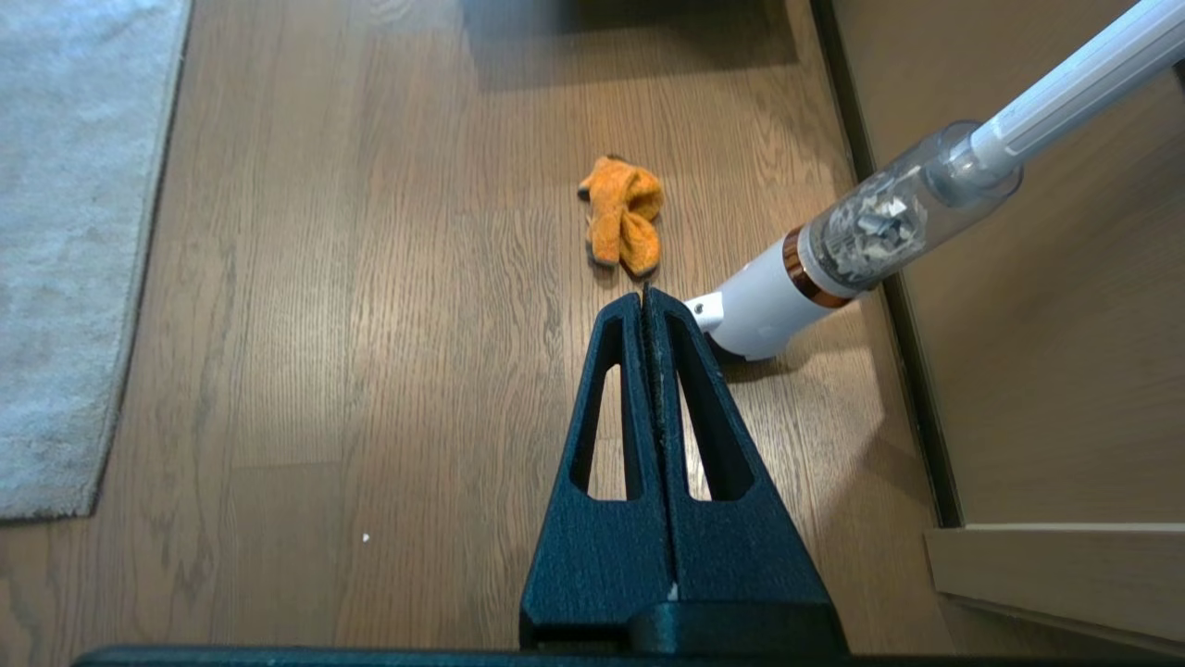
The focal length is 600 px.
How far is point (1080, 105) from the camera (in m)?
0.311
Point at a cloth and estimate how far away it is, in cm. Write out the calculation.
Position in the image: (623, 215)
Edges: (617, 266), (622, 159)
Size in the image = √((622 − 617)² + (266 − 159)²) = 107 px
Actual size ≈ 12.8 cm
Distance from the camera = focal length × actual size / size in the image = 600 × 12.8 / 107 = 71.8 cm
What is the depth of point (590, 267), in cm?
71.8
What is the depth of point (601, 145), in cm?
77.5
